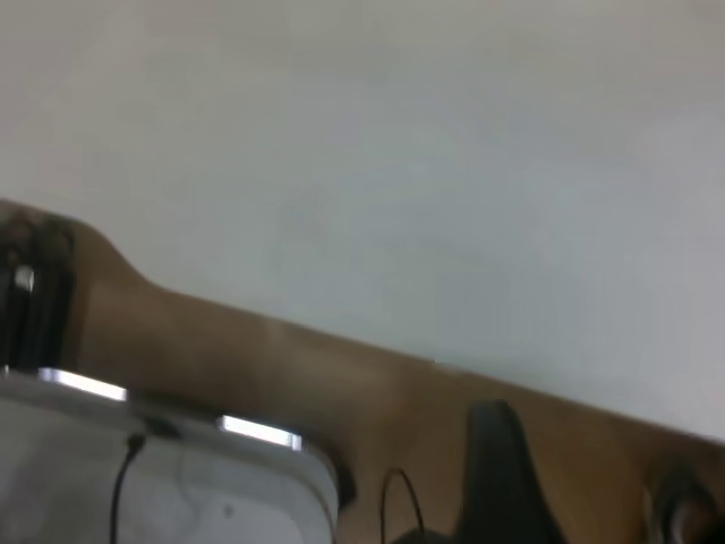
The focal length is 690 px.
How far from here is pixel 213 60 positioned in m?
0.405

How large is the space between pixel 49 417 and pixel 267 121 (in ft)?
0.673

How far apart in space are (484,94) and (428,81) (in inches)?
1.31

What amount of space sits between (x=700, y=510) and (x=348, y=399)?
0.201 metres

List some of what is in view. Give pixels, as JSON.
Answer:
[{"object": "thin black cable", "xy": [383, 504]}]

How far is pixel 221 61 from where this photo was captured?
1.327ft

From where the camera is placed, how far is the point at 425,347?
0.390m

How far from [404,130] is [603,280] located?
14.2 centimetres

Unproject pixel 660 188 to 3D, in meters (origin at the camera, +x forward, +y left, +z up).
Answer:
(0.399, -0.175, 0.051)

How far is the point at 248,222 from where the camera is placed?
1.300 feet

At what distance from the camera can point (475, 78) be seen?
0.404 meters

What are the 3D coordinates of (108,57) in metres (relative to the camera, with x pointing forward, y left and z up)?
(0.404, 0.144, 0.128)

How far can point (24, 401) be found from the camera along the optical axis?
0.382 metres

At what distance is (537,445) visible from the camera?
0.383m

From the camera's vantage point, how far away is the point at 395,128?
40.2 cm
